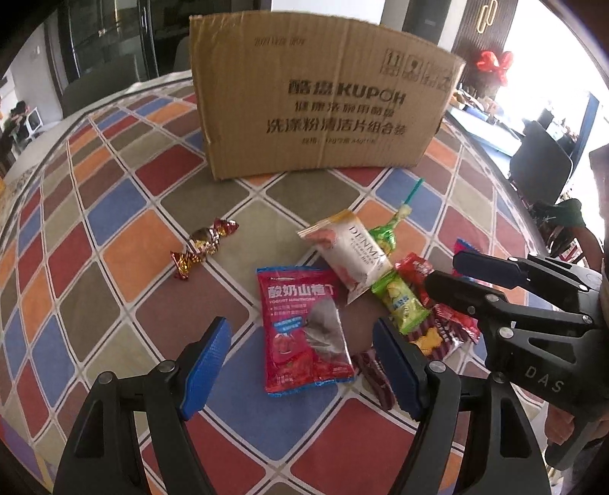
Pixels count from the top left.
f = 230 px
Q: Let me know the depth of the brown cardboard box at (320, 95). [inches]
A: about 5.7 inches
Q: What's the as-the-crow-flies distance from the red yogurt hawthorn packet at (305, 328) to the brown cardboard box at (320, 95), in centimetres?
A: about 16.3 centimetres
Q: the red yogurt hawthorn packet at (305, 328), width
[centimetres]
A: about 4.5 centimetres
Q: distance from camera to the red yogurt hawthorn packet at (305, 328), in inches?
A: about 5.2 inches
